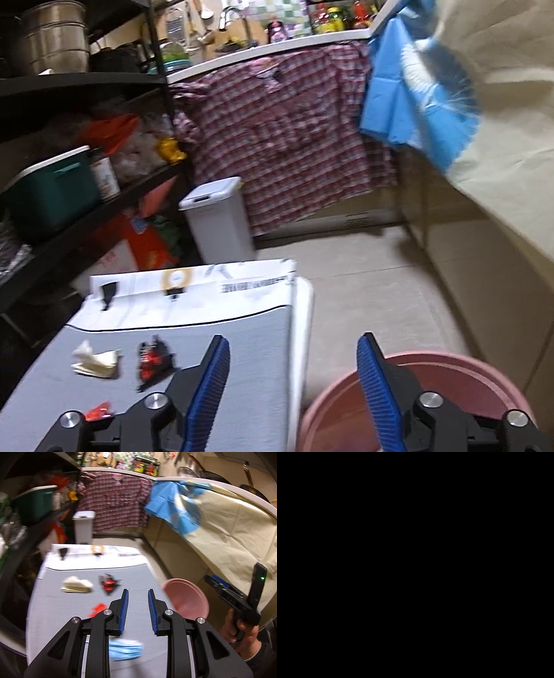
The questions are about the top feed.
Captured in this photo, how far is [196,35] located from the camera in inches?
60.11

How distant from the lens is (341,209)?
1292mm

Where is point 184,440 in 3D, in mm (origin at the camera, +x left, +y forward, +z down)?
(24, 60, 52)

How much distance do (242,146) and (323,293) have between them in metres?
0.639

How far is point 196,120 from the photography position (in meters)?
1.154

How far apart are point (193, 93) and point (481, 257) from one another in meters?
1.106

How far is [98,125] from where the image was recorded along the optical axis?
783 mm

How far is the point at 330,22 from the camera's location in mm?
1318

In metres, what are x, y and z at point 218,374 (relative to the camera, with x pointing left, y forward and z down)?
(0.021, 0.096, 0.050)

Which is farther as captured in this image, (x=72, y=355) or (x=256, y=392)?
(x=72, y=355)

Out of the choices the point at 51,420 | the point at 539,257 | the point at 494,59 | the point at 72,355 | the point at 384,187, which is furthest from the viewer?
the point at 384,187

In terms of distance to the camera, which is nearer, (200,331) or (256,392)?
(256,392)

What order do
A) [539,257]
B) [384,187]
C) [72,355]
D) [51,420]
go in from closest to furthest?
[539,257], [51,420], [72,355], [384,187]

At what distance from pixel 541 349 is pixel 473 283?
0.857 ft

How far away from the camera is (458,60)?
1.038 ft

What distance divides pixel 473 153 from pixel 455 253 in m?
0.336

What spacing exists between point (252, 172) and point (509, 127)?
1.027 m

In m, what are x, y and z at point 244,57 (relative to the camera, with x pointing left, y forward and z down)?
(0.130, 1.054, -0.655)

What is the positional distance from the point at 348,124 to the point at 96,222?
88.9 cm

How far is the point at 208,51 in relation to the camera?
1.530 metres

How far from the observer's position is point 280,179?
121.3 centimetres

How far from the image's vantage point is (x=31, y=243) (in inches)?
21.03
